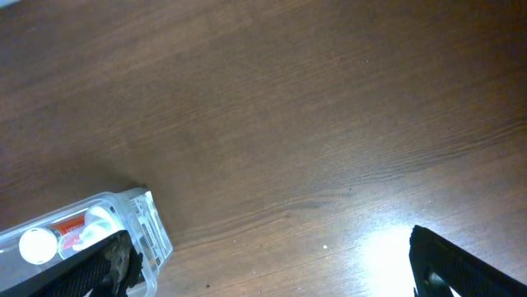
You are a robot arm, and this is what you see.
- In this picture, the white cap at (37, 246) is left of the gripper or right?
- left
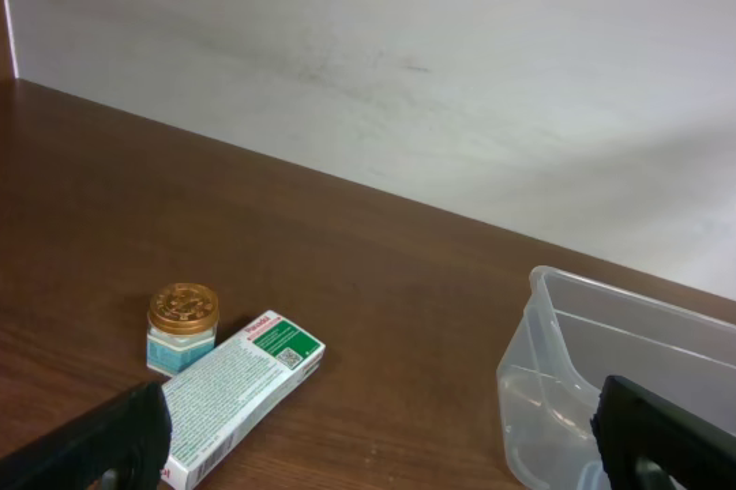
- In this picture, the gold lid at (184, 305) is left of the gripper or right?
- left
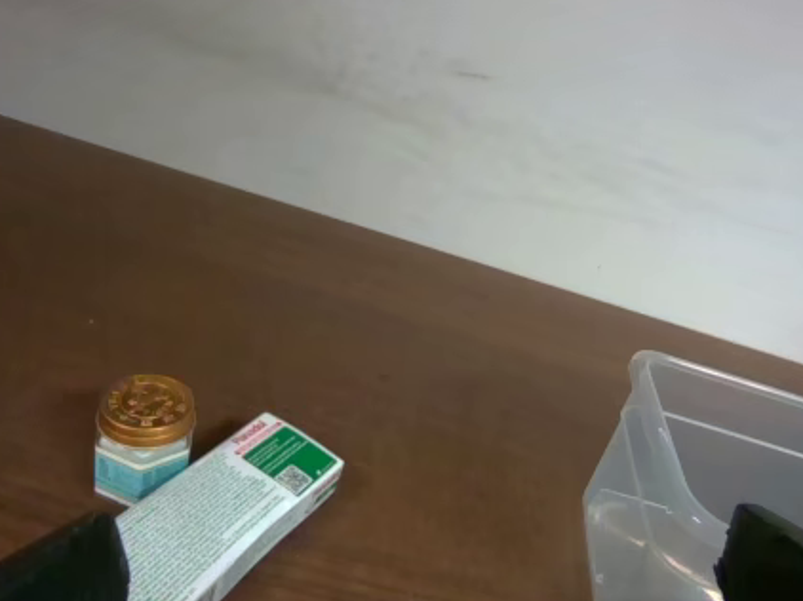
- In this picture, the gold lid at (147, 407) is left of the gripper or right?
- left
